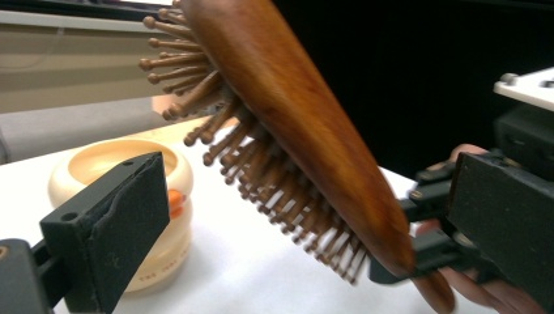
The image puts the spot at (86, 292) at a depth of six centimetres.
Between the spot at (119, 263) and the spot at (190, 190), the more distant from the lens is the spot at (190, 190).
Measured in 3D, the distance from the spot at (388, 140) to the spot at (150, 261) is one hundred seven centimetres.
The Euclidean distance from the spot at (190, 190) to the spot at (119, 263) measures seventeen centimetres.
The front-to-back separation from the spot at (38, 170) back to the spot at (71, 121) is one hundred four centimetres.
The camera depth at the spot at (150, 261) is twenty-two centimetres.
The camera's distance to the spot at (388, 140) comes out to one hundred thirteen centimetres.
